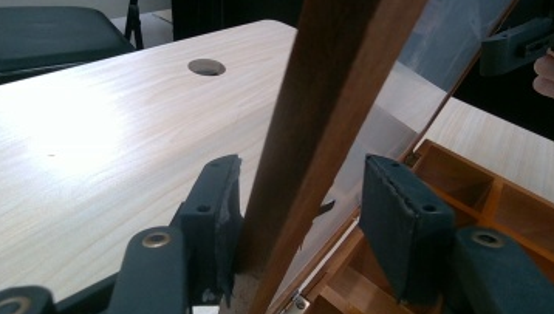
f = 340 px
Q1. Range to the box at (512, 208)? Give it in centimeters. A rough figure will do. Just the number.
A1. 28

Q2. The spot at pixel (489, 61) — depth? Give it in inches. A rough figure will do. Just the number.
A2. 8

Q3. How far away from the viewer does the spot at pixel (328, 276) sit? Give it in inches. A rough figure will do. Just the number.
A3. 7

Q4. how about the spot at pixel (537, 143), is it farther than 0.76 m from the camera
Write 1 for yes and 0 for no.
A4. 0

